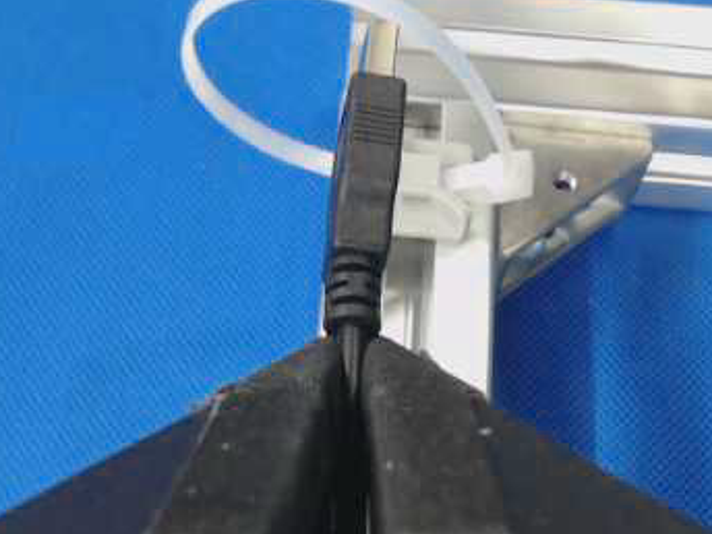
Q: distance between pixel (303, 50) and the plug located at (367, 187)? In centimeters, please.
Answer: 13
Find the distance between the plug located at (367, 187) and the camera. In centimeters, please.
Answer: 17
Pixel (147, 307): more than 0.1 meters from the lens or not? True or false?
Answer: true
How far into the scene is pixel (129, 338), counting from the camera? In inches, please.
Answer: 10
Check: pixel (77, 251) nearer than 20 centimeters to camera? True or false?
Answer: false
